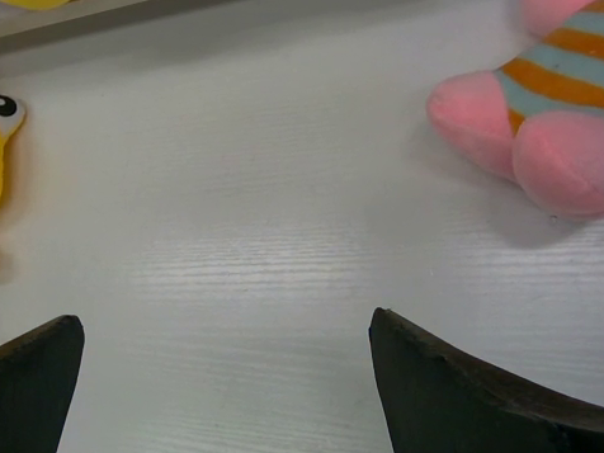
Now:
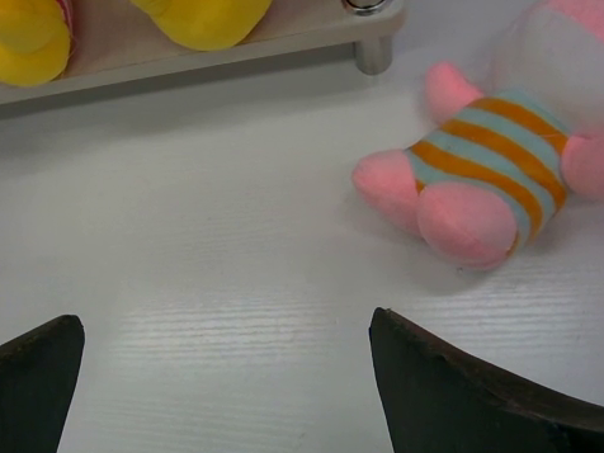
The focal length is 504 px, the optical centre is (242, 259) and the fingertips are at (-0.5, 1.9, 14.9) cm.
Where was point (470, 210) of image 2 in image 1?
[589, 149]
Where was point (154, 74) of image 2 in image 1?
out of view
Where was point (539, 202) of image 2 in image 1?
out of view
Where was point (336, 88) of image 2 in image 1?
out of view
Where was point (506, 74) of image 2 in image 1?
out of view
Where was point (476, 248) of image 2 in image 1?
[593, 196]
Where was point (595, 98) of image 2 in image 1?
out of view
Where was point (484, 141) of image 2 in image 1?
out of view
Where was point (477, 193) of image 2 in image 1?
[599, 126]
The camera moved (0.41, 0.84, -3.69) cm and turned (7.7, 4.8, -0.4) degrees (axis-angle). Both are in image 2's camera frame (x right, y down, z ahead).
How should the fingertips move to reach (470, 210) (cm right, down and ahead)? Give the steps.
Match in image 1: (589, 149)
Lens distortion: small
With the camera's turn undone = (589, 149) rotated by (-7.7, -4.8, 0.4) degrees = (525, 224)
Shift in x = 525 - 470 = 55 px
Pixels from centre = 525 - 242 = 283 px
Depth = (focal length * move right - pixels from centre * move ahead) / shift = (504 * 0.41 - 283 * (-3.69)) / 55 = (206.64 - (-1044.27)) / 55 = 1250.91 / 55 = 22.7 cm
Right of the camera: about 10.4 cm
Down from the camera: about -2.3 cm
Offset = (right, down, depth) - fingertips = (10.4, -2.3, 22.7) - (-0.5, 1.9, 14.9) = (10.9, -4.2, 7.8) cm
Would the fingertips close on that exact spot? no
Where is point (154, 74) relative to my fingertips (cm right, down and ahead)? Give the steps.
Match in image 1: out of view, so can't triangulate
Depth: about 33.5 cm
Right of the camera = (x - centre x) * depth / focal length = (154 - 242) * 33.5 / 504 = -5.8 cm
Down from the camera = (y - centre y) * depth / focal length = (74 - 259) * 33.5 / 504 = -12.3 cm
Offset = (right, down, depth) - fingertips = (-5.8, -12.3, 33.5) - (-0.5, 1.9, 14.9) = (-5.3, -14.2, 18.6) cm
Would the fingertips close on that exact spot? no
